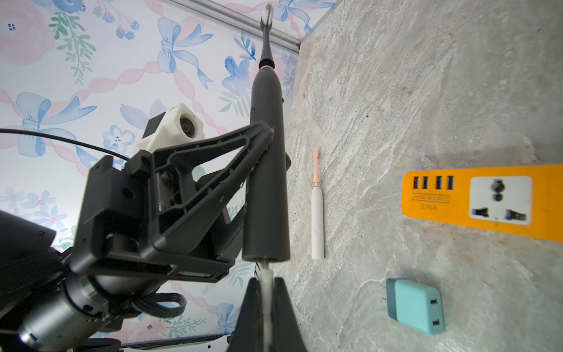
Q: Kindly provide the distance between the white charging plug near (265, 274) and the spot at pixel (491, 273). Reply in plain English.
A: approx 22.3 cm
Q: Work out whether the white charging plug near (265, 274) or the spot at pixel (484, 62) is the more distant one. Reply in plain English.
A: The spot at pixel (484, 62) sits farther back.
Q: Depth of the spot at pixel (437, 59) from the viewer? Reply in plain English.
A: Roughly 24.2 cm from the viewpoint.
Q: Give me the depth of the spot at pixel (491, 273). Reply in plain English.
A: Around 17.6 cm.
